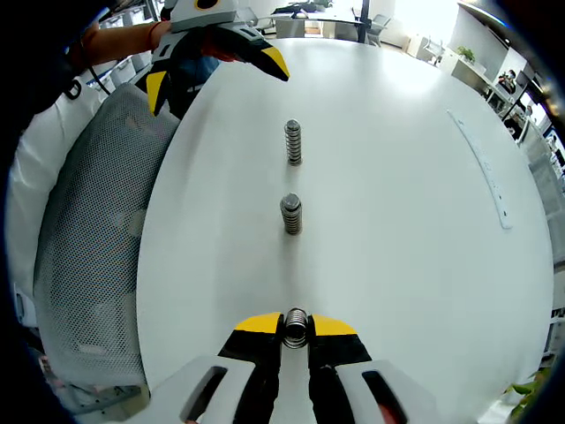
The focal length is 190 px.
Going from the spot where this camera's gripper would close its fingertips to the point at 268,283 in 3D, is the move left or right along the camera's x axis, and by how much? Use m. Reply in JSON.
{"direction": "left", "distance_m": 0.024}

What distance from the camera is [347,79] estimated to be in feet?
0.911

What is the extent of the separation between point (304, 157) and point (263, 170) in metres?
0.050

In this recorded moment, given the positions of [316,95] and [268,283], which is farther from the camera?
[316,95]

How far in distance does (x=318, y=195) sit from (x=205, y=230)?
12.5 centimetres

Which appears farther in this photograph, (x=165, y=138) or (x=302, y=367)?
(x=165, y=138)

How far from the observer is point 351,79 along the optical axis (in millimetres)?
278

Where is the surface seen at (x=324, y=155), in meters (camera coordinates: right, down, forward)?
(0.040, -0.085, 0.210)

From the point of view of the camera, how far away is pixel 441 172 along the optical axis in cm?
20.0

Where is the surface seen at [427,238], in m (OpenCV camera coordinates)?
(0.155, 0.015, 0.171)

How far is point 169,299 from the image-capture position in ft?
0.528

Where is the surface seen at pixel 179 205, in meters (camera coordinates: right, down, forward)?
(-0.134, -0.025, 0.197)

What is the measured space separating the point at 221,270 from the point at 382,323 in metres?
0.166

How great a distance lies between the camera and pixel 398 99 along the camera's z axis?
0.846 ft

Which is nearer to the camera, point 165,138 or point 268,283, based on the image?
point 268,283

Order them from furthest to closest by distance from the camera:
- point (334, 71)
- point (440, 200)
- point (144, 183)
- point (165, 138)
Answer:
point (334, 71), point (165, 138), point (144, 183), point (440, 200)

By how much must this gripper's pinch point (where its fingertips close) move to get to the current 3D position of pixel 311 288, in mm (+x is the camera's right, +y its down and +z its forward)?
(15, -5, 37)

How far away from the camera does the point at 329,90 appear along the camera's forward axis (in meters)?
0.261

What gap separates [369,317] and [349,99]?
0.316 m

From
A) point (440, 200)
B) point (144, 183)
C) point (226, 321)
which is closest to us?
point (226, 321)

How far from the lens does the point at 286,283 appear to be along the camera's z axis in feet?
0.542

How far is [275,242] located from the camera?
178 mm

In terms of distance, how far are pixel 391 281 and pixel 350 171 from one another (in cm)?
12.8

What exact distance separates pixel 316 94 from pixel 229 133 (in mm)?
160

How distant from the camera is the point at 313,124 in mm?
229

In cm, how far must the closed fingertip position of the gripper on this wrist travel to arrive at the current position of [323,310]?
4.2

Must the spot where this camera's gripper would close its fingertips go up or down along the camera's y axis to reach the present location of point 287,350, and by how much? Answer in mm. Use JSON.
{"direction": "down", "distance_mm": 51}
